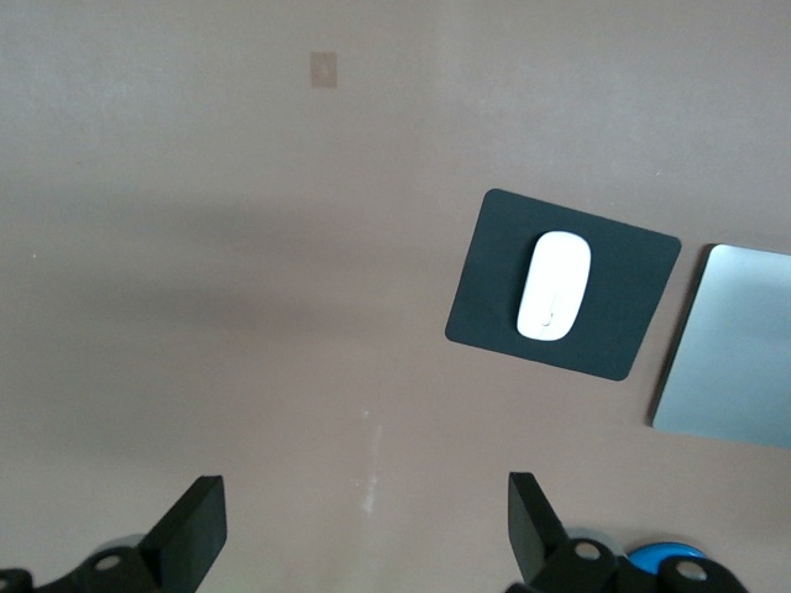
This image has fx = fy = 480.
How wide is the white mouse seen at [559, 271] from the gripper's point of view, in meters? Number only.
0.059
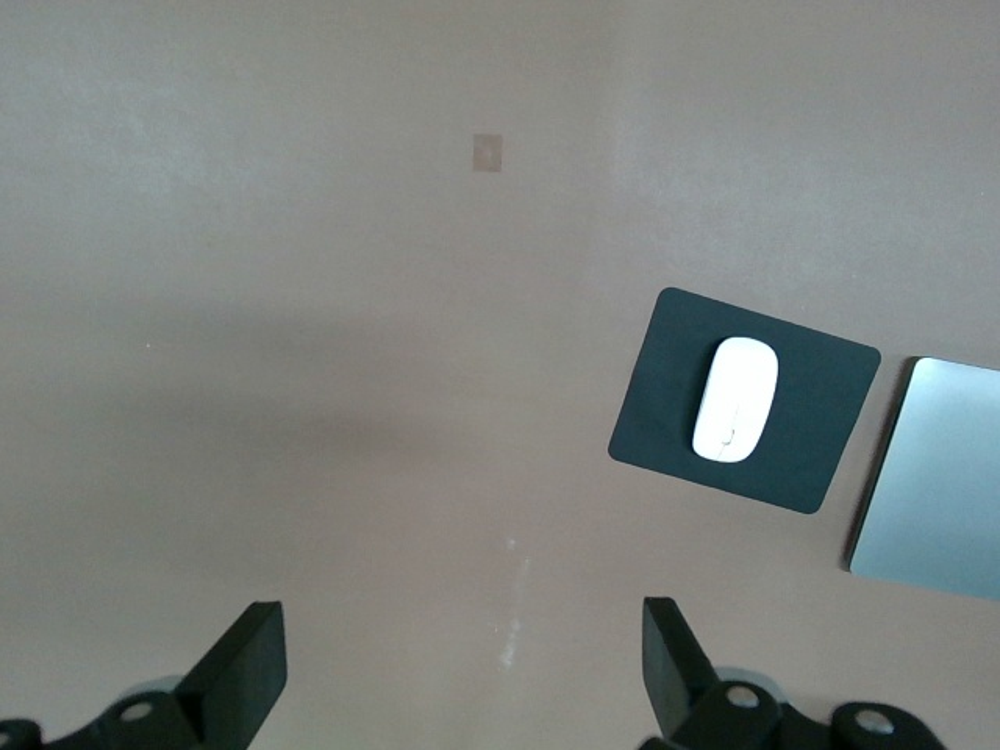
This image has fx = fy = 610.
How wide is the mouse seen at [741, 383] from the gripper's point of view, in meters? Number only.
0.061
